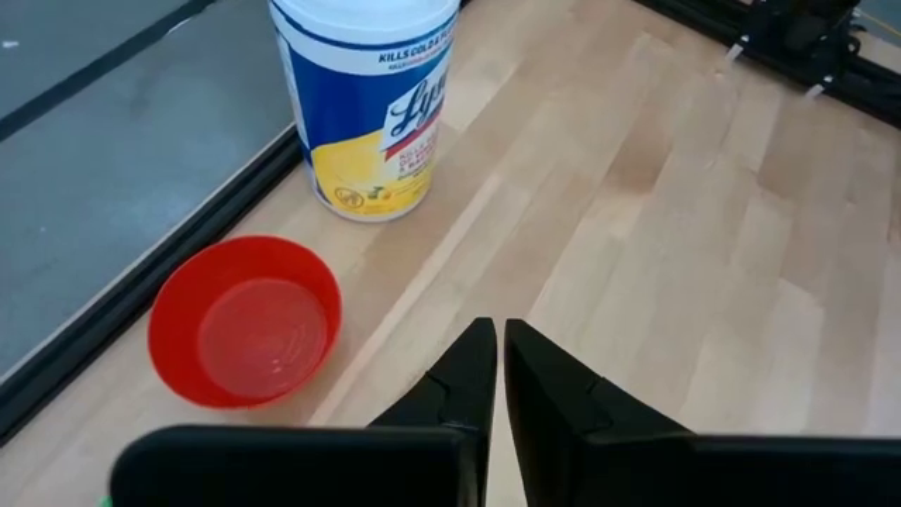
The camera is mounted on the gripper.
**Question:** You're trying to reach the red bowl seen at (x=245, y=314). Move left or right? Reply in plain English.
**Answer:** It's left for the red bowl.

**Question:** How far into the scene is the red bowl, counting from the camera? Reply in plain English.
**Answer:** 339 millimetres.

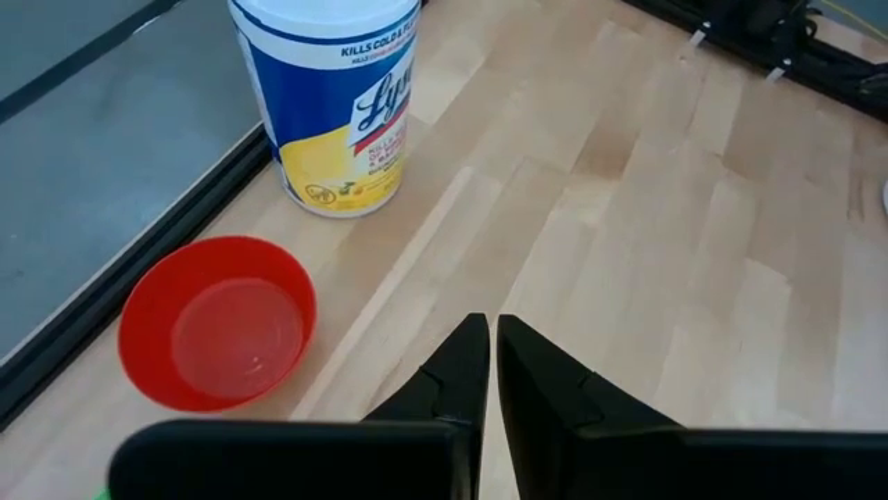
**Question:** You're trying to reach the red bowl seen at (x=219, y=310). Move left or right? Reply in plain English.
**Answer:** It's left for the red bowl.

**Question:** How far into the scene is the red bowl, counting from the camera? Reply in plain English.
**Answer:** 333 millimetres.

